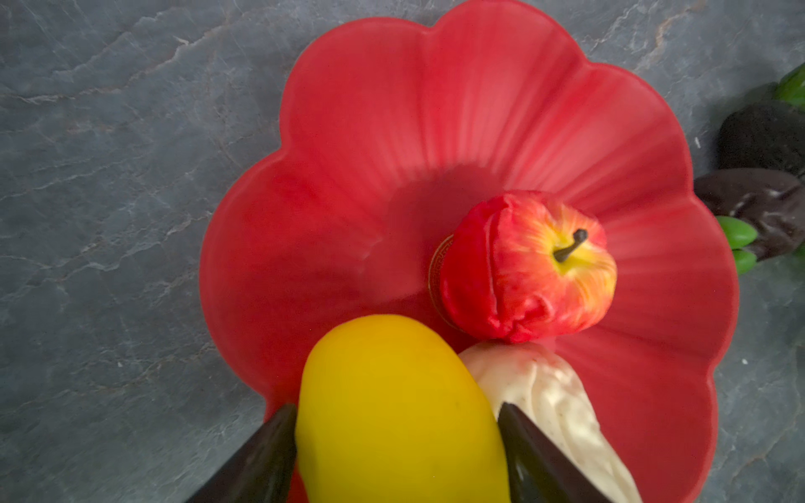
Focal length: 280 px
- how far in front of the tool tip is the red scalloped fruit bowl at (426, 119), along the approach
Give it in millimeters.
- The red scalloped fruit bowl at (426, 119): 111mm.
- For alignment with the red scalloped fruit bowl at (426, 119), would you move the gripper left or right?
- The answer is right.
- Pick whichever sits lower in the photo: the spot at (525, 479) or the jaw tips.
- In the photo, the spot at (525, 479) appears lower than the jaw tips.
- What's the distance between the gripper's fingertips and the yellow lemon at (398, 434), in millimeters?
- It's 25mm.
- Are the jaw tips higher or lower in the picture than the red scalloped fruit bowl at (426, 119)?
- The jaw tips are lower in the picture.
